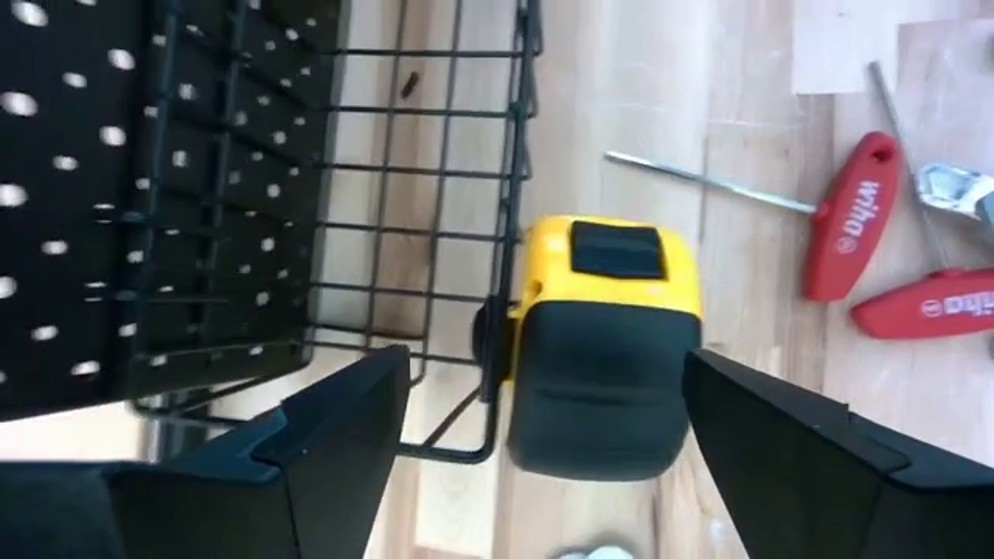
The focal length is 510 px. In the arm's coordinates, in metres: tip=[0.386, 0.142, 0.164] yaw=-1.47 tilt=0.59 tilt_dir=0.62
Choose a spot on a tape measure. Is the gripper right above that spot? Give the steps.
Tape measure: pixel (603, 342)
Where the gripper would land: (565, 370)
Offset right in the picture ≈ 0.010 m
Offset up in the picture ≈ 0.007 m
Picture right, in the arm's axes = (cos(yaw), sin(yaw)) = (cos(-1.47), sin(-1.47)) = (0.101, -0.995)
Picture up, in the arm's axes = (-sin(yaw), cos(yaw)) = (0.995, 0.101)
Move = offset right * picture right + offset up * picture up = 0.010 * (0.101, -0.995) + 0.007 * (0.995, 0.101) = (0.008, -0.009) m
Target = tip + move = (0.386, 0.142) + (0.008, -0.009) = (0.394, 0.133) m
Length of the move = sqrt(0.008^2 + (-0.009)^2) = 0.012 m
Lined up (within 0.02 m)? 0.012 < 0.02, so yes
